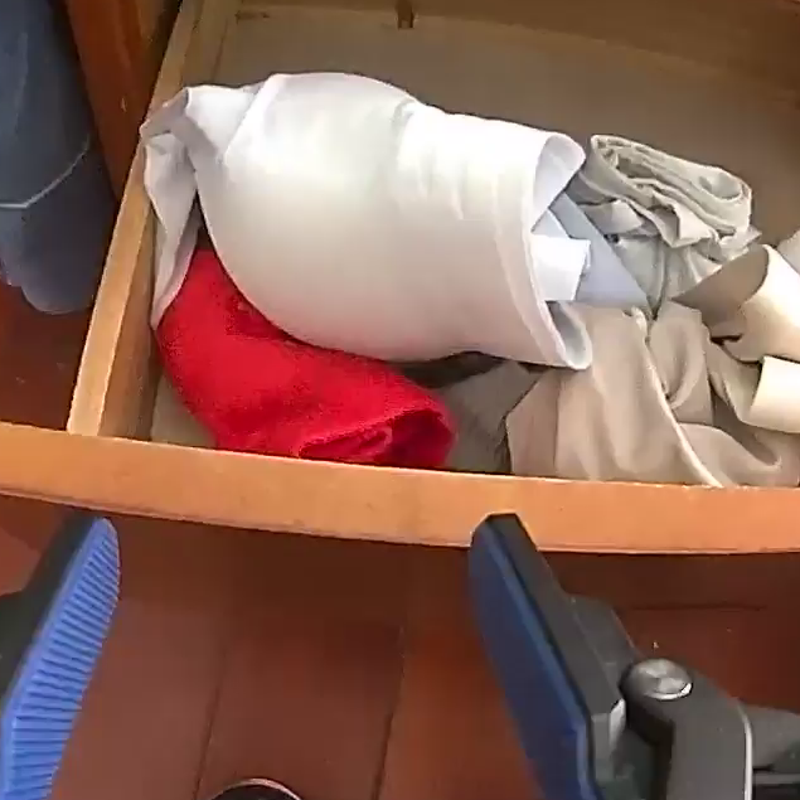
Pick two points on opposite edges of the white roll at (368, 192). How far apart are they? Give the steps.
Real span ≈ 7.2 cm
Endpoints: (363, 353), (373, 80)
Apparent span = sqrt((373 - 363)^2 + (353 - 80)^2) = 273 px
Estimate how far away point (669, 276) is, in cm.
26.4
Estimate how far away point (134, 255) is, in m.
0.245
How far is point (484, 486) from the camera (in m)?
0.150
